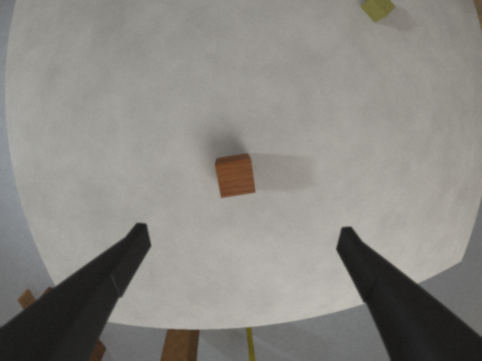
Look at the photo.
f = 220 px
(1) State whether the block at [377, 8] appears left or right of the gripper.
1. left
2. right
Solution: 2
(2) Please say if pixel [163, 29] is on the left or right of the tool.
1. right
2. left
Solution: 2
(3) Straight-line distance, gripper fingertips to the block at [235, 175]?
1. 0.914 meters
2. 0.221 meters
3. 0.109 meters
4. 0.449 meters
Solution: 3
